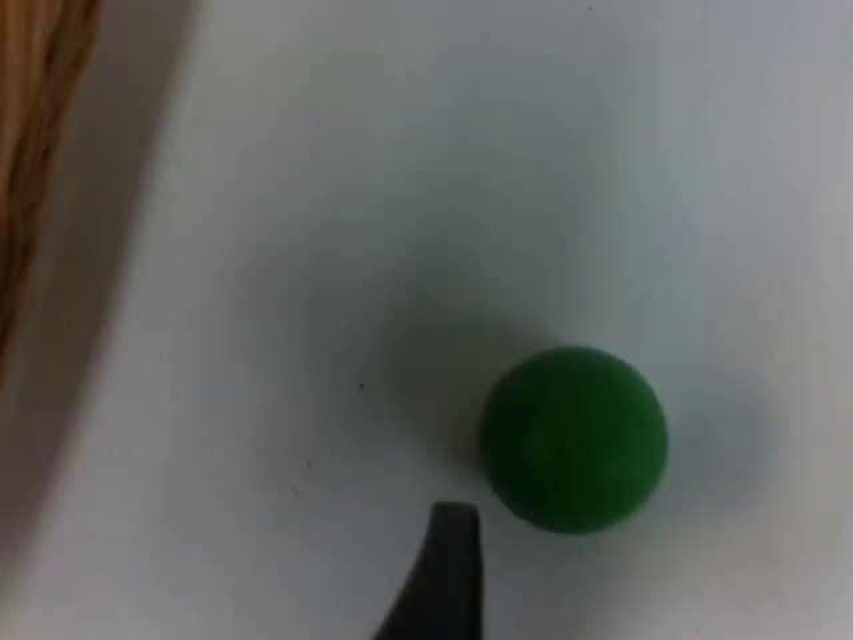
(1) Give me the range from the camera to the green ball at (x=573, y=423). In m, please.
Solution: Around 0.178 m.
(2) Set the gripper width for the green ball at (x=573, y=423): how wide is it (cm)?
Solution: I'd say 4.2 cm.
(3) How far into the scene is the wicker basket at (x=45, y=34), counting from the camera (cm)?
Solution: 21.6 cm, roughly.
